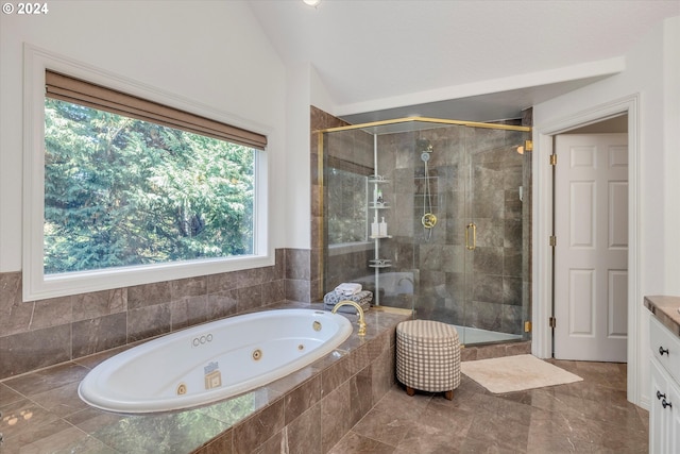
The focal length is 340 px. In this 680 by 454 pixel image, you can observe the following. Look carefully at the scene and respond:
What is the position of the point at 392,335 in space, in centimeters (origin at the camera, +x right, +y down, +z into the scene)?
(37, 77, 245)

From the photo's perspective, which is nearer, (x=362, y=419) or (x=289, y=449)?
(x=289, y=449)

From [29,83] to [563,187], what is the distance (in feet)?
12.1

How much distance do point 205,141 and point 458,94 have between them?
2.12 meters

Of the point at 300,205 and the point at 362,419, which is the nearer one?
the point at 362,419

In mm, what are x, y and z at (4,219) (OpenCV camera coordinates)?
(-1496, -33, 1540)

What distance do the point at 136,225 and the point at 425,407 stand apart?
85.0 inches

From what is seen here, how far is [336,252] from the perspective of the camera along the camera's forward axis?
329 cm

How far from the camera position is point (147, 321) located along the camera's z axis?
2.08 meters

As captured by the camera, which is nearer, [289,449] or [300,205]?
[289,449]

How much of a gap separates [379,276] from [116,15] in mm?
2701

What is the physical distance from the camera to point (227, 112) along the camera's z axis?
8.48 ft

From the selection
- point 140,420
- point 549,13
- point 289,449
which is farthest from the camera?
point 549,13

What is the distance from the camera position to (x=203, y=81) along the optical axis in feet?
7.86

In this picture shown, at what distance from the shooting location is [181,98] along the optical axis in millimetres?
2254

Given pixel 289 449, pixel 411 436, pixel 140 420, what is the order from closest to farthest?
pixel 140 420 < pixel 289 449 < pixel 411 436

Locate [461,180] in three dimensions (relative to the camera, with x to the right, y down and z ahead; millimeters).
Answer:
(1213, -466, 3439)

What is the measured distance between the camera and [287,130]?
10.3 feet

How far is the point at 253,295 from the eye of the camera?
283 centimetres

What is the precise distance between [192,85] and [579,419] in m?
3.23

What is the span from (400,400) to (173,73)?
2.58m

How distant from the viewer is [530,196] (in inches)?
125

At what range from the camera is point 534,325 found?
10.2ft
